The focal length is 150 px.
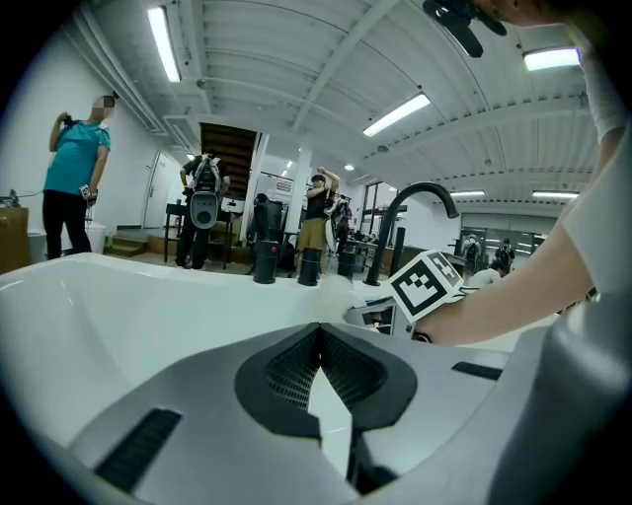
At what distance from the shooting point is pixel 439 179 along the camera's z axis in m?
3.11

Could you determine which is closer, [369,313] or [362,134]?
[369,313]

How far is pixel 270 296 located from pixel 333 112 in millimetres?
2705

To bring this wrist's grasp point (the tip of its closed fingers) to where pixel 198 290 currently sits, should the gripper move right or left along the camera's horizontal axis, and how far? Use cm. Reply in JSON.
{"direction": "left", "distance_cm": 21.8}

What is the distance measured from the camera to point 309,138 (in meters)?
2.61

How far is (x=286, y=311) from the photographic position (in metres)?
0.26

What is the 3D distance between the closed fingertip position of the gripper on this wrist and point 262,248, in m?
0.23

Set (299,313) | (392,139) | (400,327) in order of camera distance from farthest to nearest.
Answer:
(392,139), (299,313), (400,327)

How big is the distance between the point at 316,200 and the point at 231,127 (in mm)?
2548

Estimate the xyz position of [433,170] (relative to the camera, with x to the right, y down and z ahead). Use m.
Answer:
(2.797, -2.018, 2.875)

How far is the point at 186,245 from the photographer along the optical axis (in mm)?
1503

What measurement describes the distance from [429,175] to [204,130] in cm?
538.5

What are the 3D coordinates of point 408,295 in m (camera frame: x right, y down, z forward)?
(0.116, 0.056, 0.173)

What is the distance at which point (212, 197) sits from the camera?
138.8cm

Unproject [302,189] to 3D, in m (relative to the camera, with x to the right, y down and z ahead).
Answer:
(-0.311, -1.202, 2.748)

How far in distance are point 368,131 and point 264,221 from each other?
6.947 feet

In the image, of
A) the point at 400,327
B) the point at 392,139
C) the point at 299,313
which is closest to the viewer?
the point at 400,327

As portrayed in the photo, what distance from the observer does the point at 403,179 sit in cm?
379.2

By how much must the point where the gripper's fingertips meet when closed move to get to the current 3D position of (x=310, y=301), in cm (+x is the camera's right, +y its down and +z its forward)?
(-2.4, 4.5, 17.9)

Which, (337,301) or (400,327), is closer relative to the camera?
(400,327)

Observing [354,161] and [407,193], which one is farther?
[354,161]

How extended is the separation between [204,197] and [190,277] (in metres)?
1.62

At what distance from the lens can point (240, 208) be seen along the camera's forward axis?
10.022 feet

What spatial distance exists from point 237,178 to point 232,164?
1.319ft

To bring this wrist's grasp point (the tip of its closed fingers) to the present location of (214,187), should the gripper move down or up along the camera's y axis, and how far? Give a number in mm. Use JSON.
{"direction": "up", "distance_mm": 769}

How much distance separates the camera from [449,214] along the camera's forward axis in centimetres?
23.4

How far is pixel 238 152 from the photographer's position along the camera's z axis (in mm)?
2797
